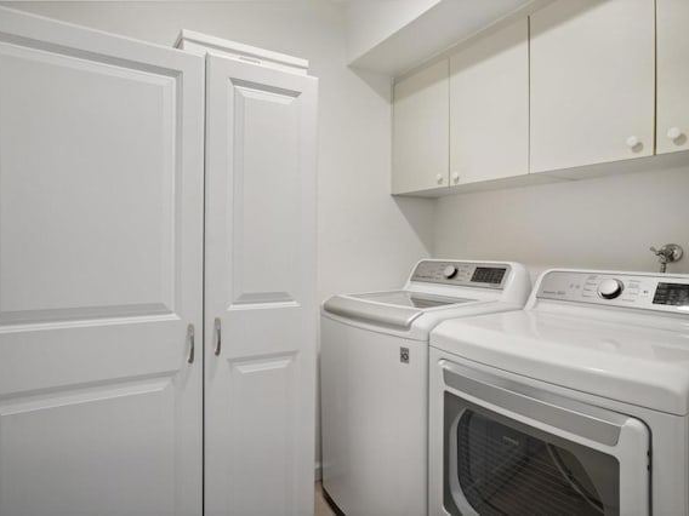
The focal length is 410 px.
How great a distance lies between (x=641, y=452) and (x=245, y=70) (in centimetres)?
149

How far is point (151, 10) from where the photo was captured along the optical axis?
1740 millimetres

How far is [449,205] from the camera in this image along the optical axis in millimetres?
2465

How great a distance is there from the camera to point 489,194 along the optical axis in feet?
7.24

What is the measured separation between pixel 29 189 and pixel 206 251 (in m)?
0.48

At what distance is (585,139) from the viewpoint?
1494mm

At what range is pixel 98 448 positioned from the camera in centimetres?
118

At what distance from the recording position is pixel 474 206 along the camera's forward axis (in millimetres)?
2292

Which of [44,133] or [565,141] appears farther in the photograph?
[565,141]

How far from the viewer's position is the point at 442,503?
4.40 ft

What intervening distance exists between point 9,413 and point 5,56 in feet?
3.07

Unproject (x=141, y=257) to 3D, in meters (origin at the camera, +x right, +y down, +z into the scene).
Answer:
(-0.61, 0.00, 1.23)

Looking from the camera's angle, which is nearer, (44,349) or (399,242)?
(44,349)

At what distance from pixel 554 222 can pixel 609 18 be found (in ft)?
2.73

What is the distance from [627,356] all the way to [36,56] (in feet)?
5.49

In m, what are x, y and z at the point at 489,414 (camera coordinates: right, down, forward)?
(0.42, 0.45, 1.19)

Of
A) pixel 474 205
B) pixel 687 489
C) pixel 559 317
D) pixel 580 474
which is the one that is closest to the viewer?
pixel 687 489

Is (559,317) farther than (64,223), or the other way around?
(559,317)

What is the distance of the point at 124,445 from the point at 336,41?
6.92 feet

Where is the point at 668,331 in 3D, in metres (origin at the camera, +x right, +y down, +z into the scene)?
(0.99, 0.22, 1.26)

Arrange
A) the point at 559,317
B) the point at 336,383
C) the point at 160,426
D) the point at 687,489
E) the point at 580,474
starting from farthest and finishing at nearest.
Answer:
the point at 336,383 > the point at 559,317 > the point at 160,426 > the point at 580,474 > the point at 687,489

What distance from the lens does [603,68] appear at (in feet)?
4.72

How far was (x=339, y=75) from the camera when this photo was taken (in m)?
2.25
